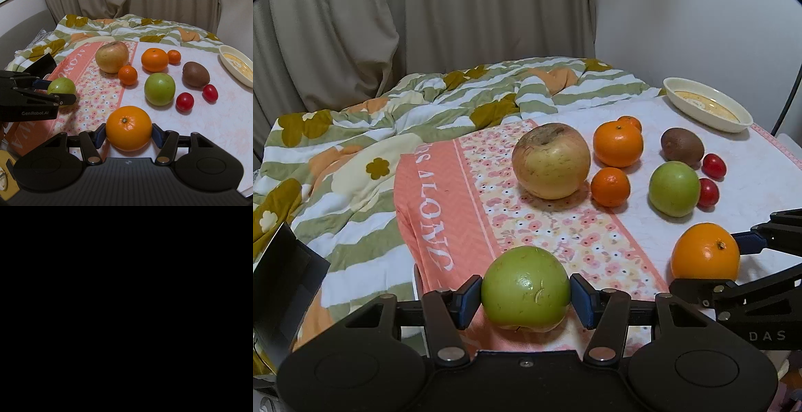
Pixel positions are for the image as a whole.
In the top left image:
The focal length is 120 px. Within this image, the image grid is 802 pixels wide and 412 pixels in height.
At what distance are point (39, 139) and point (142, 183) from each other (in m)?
0.20

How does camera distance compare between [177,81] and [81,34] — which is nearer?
[177,81]

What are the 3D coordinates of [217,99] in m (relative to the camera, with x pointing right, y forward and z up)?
(0.183, 0.191, -0.004)

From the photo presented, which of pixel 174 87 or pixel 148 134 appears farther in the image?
pixel 174 87

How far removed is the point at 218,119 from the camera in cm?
16.4

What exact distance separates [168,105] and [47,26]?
164.6 cm

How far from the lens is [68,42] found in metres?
0.78

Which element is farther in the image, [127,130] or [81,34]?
[81,34]

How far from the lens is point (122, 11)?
1.12 m

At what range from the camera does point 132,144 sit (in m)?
0.11

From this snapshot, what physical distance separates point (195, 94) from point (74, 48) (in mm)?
757

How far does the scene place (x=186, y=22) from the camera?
1.11m

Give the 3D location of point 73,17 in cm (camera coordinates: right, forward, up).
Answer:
(-51.5, 85.2, 75.5)

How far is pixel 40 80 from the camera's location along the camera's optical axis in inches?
6.59

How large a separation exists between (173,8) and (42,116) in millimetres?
1509

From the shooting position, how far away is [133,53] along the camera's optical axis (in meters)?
0.30

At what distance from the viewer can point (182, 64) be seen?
0.866ft
